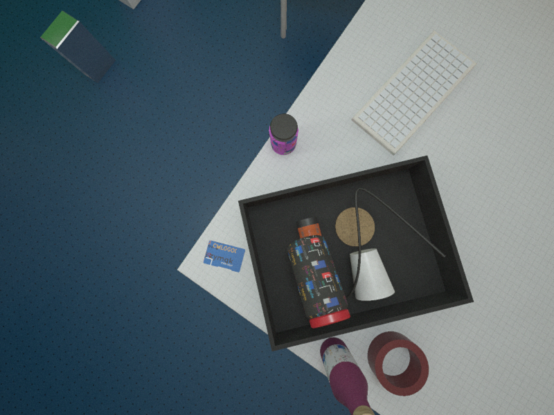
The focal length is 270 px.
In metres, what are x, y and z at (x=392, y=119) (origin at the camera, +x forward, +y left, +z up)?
(0.620, -0.267, 0.204)

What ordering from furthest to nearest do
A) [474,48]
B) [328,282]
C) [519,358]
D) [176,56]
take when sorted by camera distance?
[176,56], [474,48], [519,358], [328,282]

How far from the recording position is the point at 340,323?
1.798ft

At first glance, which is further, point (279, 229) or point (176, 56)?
point (176, 56)

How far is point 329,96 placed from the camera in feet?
2.123

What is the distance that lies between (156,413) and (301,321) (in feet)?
3.792

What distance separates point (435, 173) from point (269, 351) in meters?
1.083

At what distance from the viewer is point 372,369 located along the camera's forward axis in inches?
21.57

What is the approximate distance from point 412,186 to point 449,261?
0.582 ft

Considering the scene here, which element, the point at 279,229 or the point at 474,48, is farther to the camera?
the point at 474,48

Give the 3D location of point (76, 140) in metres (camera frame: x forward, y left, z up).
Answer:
(1.413, 1.058, 0.353)

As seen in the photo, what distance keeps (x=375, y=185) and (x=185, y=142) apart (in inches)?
43.02

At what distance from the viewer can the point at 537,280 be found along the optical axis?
589 millimetres

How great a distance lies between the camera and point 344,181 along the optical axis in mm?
577

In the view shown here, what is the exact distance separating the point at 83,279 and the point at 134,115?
34.52 inches

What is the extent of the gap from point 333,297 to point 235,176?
102.4 centimetres

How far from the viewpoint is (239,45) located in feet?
4.784

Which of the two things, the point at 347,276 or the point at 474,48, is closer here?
the point at 347,276

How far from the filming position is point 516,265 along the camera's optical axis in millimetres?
594

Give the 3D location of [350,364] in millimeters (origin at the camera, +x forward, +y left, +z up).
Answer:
(457, -125, -269)

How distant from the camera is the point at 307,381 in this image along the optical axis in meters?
1.256

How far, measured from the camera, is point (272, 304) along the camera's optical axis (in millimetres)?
591

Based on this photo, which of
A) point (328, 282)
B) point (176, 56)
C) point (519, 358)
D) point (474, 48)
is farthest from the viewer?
point (176, 56)
